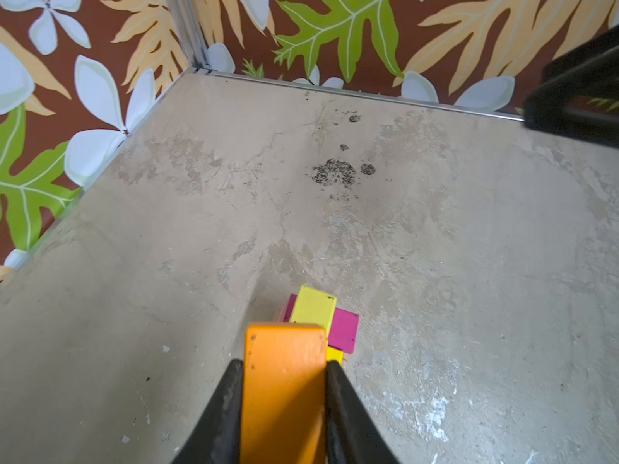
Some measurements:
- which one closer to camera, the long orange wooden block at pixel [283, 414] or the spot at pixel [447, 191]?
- It looks like the long orange wooden block at pixel [283, 414] is nearer.
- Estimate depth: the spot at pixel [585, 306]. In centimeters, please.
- 27.5cm or so.
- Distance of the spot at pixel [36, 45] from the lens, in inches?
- I'd estimate 11.1in.
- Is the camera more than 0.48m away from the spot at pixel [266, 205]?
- No.
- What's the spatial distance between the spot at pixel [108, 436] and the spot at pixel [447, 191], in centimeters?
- That's roughly 42.4cm.
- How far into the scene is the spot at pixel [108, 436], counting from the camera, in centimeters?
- That's 21.5cm.
